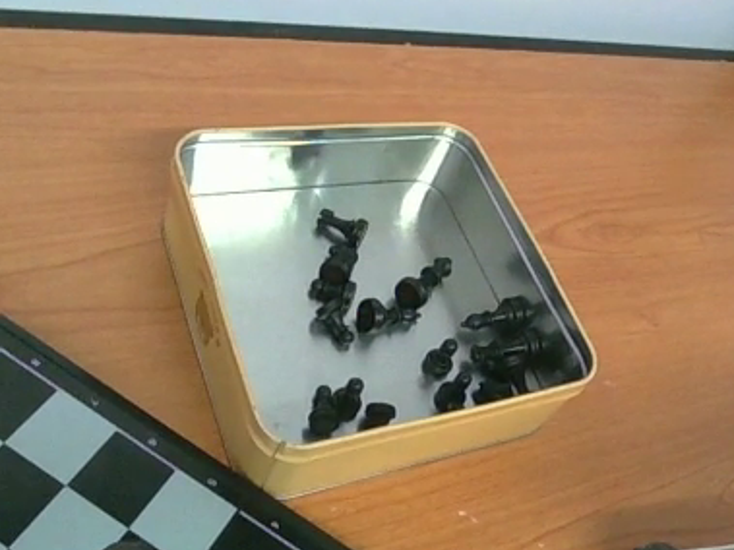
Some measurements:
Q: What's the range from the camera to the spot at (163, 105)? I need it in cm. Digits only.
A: 47.7
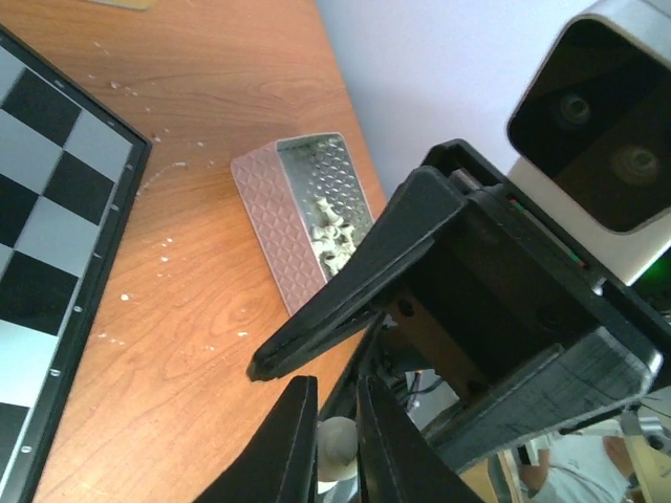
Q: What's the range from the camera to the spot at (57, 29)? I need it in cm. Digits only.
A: 24.9
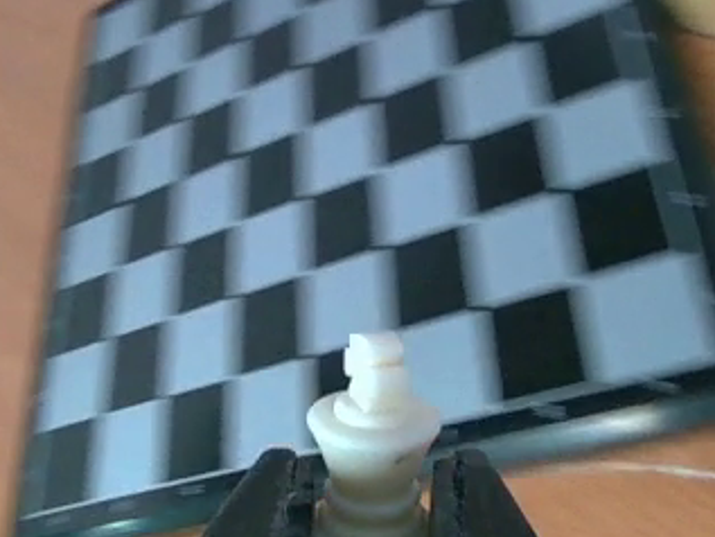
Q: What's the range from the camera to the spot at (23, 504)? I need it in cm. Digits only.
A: 34.6
